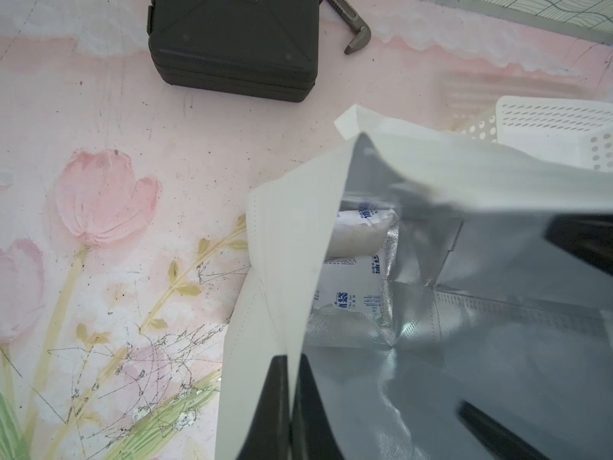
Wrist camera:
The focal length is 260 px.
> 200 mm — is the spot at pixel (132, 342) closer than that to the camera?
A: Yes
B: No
B
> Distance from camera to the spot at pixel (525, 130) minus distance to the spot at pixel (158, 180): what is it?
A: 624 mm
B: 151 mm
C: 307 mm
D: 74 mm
B
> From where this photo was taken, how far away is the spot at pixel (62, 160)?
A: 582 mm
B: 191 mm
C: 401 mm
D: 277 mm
D
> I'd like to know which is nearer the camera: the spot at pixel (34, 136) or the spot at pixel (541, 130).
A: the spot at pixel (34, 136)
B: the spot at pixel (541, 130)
A
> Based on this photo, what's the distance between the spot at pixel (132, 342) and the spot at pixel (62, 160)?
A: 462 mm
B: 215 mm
B
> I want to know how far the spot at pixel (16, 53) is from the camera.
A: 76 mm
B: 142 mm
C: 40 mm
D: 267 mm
D
